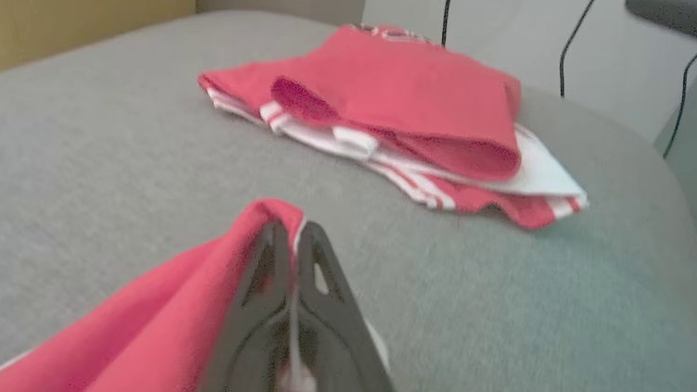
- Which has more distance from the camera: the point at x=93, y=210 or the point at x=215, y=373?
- The point at x=93, y=210.
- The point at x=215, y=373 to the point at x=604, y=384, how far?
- 0.177 metres.
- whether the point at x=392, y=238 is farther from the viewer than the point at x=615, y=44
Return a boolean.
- False
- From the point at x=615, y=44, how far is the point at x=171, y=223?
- 0.654 metres.
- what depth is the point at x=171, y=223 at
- 0.185 metres.
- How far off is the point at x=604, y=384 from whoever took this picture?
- 0.187 metres.
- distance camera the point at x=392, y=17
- 0.728 metres.
